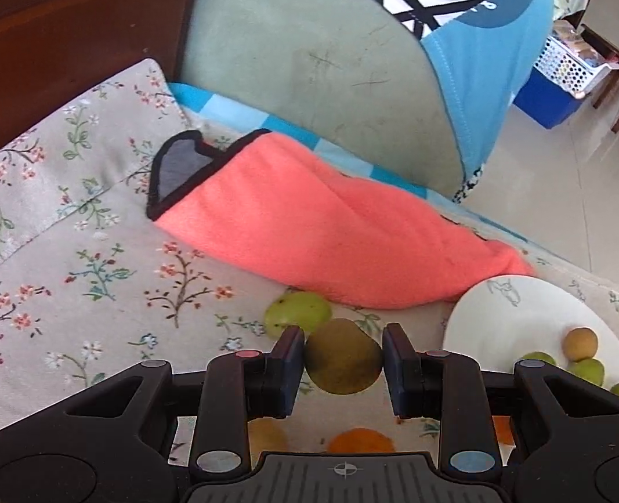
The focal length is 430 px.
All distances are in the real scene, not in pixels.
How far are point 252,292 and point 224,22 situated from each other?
276 millimetres

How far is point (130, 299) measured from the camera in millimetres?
230

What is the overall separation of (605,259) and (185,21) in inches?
46.23

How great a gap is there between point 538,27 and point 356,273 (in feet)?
0.81

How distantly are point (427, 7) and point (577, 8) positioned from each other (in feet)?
7.48

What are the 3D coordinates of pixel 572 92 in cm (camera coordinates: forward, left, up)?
(136.0, -100.0, 60.6)

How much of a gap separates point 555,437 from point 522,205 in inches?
44.49

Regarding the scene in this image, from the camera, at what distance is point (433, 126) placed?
36.0cm

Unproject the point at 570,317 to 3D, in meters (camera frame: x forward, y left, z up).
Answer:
(0.307, -0.212, -0.057)

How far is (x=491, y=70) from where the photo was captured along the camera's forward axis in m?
0.31

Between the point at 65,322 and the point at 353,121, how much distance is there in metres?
0.30

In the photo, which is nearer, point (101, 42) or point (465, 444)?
point (465, 444)

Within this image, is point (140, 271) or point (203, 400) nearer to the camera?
point (203, 400)

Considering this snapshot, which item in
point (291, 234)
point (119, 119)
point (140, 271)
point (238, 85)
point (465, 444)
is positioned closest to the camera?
point (465, 444)

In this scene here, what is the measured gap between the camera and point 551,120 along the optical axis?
148.1 centimetres

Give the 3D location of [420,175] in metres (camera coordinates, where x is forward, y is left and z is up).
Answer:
(0.398, -0.105, 0.072)

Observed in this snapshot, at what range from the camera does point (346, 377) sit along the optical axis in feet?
0.45

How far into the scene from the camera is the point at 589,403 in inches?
2.76

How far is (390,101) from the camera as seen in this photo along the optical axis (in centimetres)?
36.4

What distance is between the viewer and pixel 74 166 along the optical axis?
0.858 ft

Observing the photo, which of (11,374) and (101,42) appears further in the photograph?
(101,42)

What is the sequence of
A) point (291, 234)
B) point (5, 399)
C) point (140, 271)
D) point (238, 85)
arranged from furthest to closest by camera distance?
point (238, 85) > point (291, 234) > point (140, 271) > point (5, 399)

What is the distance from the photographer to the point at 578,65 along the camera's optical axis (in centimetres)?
127.8
